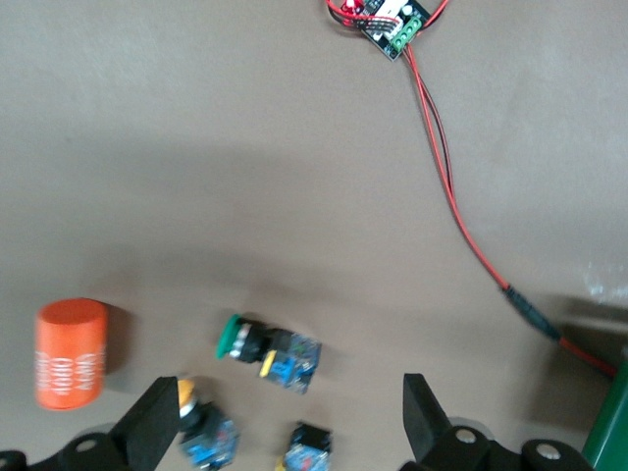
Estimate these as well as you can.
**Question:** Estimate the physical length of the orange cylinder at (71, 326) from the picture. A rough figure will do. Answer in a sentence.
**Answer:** The longest measurement of the orange cylinder at (71, 326) is around 4 in.

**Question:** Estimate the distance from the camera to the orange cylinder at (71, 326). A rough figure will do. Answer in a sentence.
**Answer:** The estimated depth of the orange cylinder at (71, 326) from the camera is 12 in.

